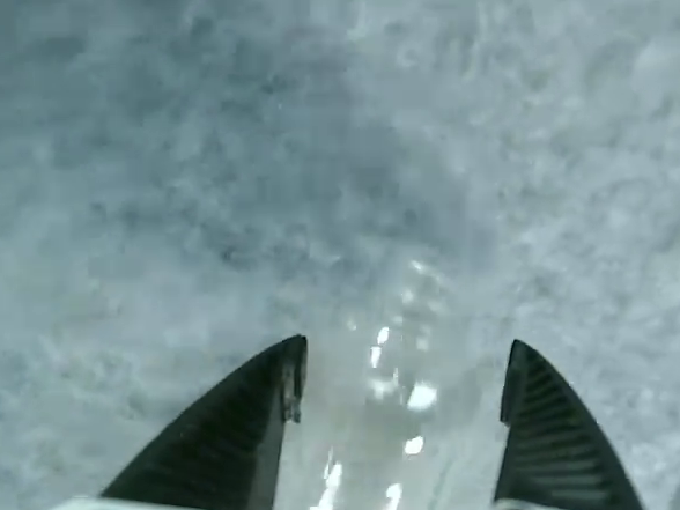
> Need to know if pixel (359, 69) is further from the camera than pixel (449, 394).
nope
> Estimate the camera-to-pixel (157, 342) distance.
141 mm
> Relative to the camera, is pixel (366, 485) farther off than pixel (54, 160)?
yep
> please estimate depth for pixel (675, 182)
123 mm
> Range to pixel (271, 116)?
120 mm
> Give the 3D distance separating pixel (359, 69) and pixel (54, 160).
74 mm
